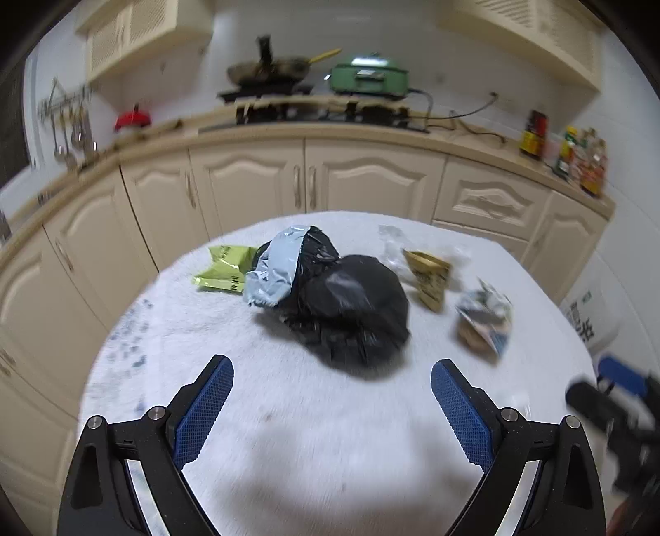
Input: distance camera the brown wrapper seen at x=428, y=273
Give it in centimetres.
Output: Depth: 22.0 centimetres.
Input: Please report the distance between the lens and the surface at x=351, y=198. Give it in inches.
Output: Looks like 28.8 inches.
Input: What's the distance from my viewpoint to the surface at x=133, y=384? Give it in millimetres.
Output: The depth is 160 millimetres.
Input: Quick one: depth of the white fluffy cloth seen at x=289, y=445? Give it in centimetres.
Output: The camera is 14.3 centimetres from the white fluffy cloth seen at x=289, y=445.
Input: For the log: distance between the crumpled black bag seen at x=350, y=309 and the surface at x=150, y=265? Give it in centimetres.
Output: ~126.4 centimetres
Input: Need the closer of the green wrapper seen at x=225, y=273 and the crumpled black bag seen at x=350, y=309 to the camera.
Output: The crumpled black bag is in front.
